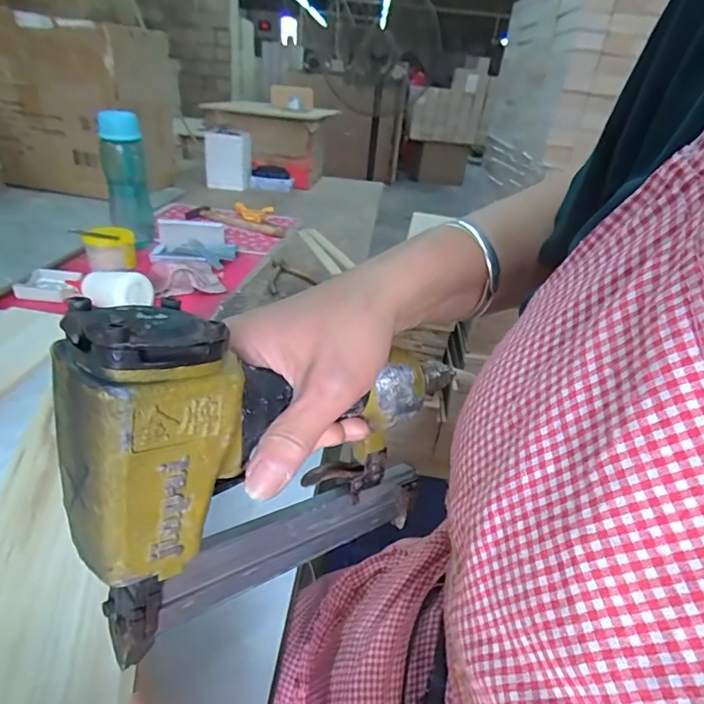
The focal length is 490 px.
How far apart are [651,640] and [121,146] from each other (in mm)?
992

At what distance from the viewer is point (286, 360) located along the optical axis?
0.757ft

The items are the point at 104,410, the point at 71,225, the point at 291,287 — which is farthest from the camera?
the point at 71,225

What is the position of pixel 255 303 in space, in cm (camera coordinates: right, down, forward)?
(-15.9, -8.0, 81.1)

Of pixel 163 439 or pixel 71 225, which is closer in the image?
pixel 163 439

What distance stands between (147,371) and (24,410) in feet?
1.32

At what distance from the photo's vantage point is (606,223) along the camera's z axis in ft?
0.62

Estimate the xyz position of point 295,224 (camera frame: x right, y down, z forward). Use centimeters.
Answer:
(-13.5, -30.3, 117.8)

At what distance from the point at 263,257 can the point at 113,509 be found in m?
0.85

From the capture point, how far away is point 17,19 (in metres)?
1.01

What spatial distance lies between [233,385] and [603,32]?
218.7 centimetres

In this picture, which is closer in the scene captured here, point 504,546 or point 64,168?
point 504,546

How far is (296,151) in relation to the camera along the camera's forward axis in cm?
150.1

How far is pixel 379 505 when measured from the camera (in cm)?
33.4

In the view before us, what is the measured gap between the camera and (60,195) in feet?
3.82

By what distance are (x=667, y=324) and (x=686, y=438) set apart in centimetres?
3.1

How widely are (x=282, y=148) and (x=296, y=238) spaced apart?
1.764 feet

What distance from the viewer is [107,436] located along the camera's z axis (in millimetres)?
161

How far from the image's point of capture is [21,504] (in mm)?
311

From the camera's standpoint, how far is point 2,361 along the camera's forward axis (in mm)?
609

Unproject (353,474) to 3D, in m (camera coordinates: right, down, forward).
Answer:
(0.001, 0.077, 0.308)

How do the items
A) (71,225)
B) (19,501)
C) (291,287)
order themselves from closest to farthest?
(19,501) → (291,287) → (71,225)

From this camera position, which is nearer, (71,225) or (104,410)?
(104,410)
